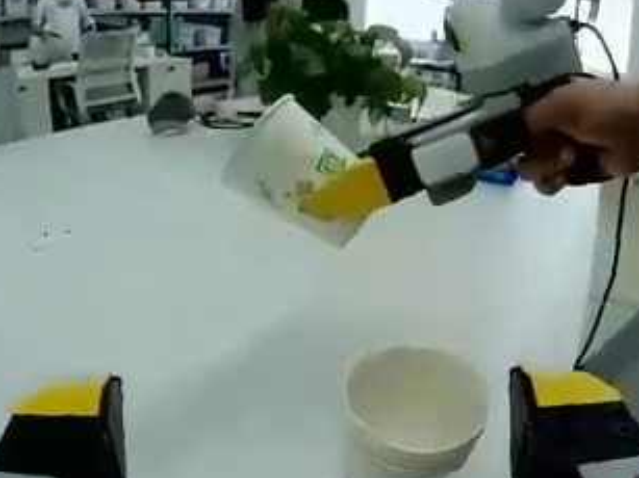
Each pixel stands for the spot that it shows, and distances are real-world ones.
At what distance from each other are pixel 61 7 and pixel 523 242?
425.9 cm

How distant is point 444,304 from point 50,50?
154.56 inches

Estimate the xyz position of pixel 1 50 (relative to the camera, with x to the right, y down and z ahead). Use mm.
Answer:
(-3532, -1917, 3576)

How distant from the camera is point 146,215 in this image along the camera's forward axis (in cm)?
61.1

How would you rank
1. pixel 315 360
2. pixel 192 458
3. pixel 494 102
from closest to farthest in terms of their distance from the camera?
pixel 494 102 → pixel 192 458 → pixel 315 360

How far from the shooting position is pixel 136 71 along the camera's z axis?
9.567ft

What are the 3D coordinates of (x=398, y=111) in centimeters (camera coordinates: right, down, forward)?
(16.2, -25.7, 85.7)

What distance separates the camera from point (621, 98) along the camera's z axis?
20.3cm

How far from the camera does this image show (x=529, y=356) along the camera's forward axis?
0.381 metres

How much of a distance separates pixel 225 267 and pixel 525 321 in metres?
0.341

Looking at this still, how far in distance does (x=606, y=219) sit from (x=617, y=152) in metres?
2.916

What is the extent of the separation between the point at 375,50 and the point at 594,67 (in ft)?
15.661

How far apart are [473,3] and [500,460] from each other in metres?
0.312

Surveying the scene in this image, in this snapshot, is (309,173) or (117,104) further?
(117,104)

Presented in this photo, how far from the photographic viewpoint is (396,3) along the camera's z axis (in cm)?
510.9

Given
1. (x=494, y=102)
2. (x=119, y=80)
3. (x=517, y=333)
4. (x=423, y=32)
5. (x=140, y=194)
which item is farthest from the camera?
(x=423, y=32)

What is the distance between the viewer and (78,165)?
2.598 ft

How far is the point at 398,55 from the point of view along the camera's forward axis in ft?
2.689

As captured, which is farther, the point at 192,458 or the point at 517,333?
the point at 517,333

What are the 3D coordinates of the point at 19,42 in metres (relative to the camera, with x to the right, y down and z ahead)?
(-3.395, -2.066, 3.732)

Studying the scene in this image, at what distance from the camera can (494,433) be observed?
303 millimetres

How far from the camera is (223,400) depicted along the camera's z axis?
0.328 m

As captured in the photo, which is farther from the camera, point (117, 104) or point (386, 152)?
point (117, 104)
